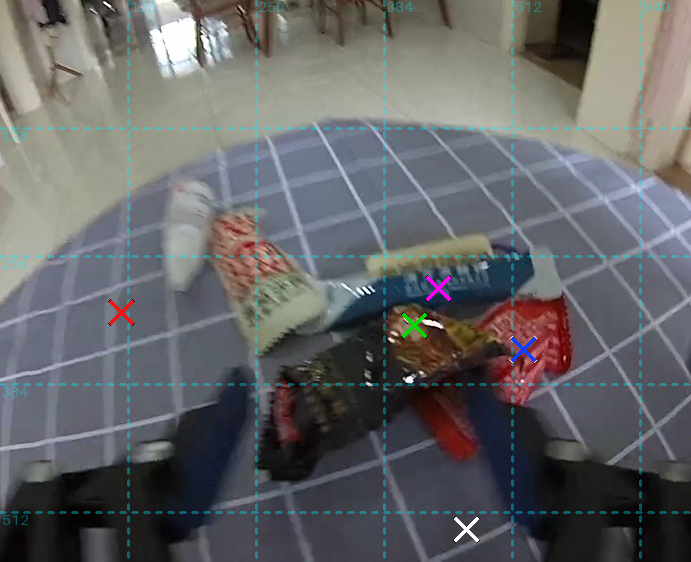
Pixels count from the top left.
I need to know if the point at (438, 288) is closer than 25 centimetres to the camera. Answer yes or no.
Yes.

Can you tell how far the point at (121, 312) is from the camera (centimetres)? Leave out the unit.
17

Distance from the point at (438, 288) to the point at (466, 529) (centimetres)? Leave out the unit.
9

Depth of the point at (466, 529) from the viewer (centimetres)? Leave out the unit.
10

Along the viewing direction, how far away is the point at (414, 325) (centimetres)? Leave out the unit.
12

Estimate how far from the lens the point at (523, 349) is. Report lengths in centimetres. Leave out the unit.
13

